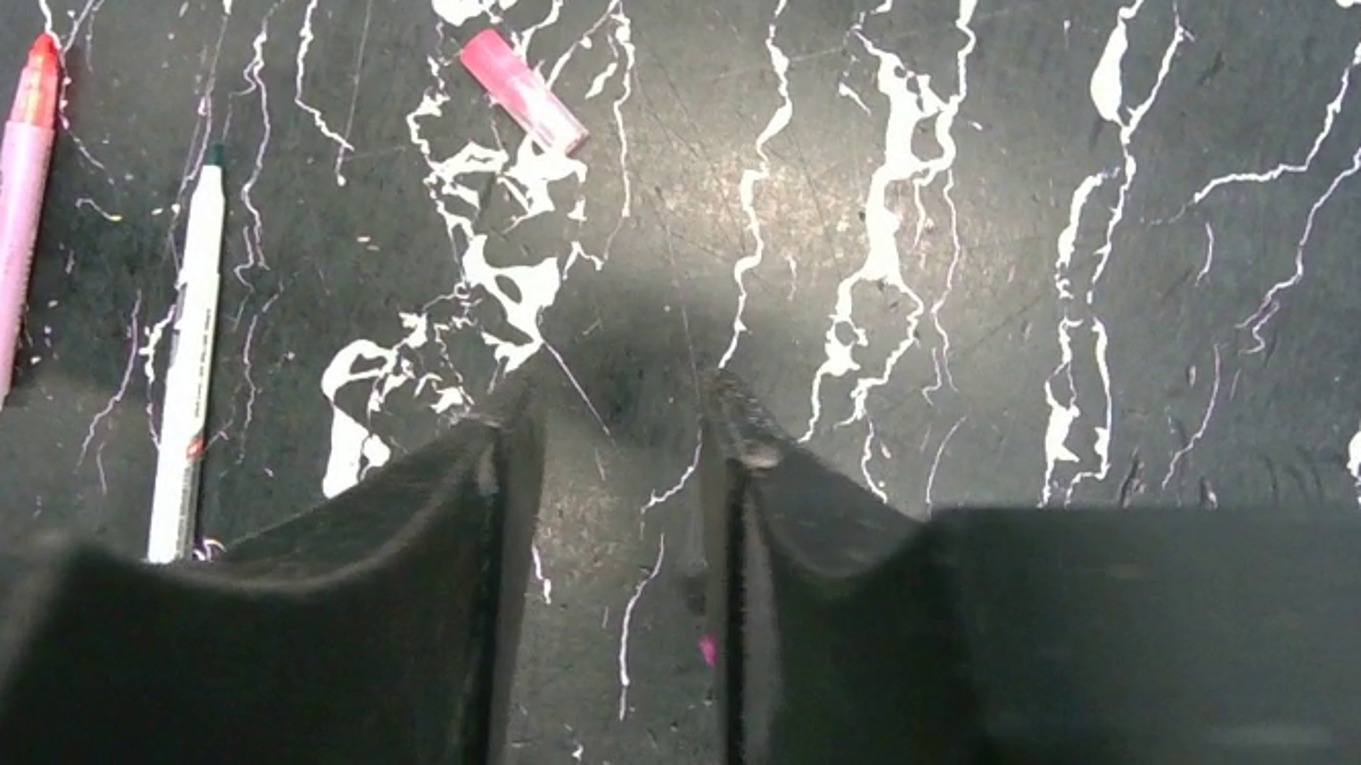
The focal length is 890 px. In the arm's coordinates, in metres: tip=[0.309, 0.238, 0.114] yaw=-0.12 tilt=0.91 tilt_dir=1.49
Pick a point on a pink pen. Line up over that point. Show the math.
Pink pen: pixel (27, 140)
Where the gripper would land: (648, 358)
Gap right in the picture ~ -0.169 m
Gap up in the picture ~ 0.060 m
Picture right, in the arm's axes = (cos(yaw), sin(yaw)) = (cos(-0.12), sin(-0.12)) = (0.993, -0.120)
Picture up, in the arm's axes = (-sin(yaw), cos(yaw)) = (0.120, 0.993)
Move = gap right * picture right + gap up * picture up = -0.169 * (0.993, -0.120) + 0.060 * (0.120, 0.993) = (-0.161, 0.080) m
Goal = tip + move = (0.309, 0.238) + (-0.161, 0.080) = (0.148, 0.318) m
Distance to move = sqrt((-0.161)**2 + 0.080**2) = 0.180 m
Already lined up (within 0.02 m)? 0.180 >= 0.02, so no
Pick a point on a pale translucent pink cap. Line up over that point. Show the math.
Pale translucent pink cap: pixel (492, 60)
Where the gripper would land: (648, 358)
Gap right in the picture ~ -0.041 m
Gap up in the picture ~ 0.080 m
Picture right, in the arm's axes = (cos(yaw), sin(yaw)) = (cos(-0.12), sin(-0.12)) = (0.993, -0.120)
Picture up, in the arm's axes = (-sin(yaw), cos(yaw)) = (0.120, 0.993)
Move = gap right * picture right + gap up * picture up = -0.041 * (0.993, -0.120) + 0.080 * (0.120, 0.993) = (-0.031, 0.084) m
Goal = tip + move = (0.309, 0.238) + (-0.031, 0.084) = (0.278, 0.322) m
Distance to move = sqrt((-0.031)**2 + 0.084**2) = 0.090 m
Already lined up (within 0.02 m)? 0.090 >= 0.02, so no
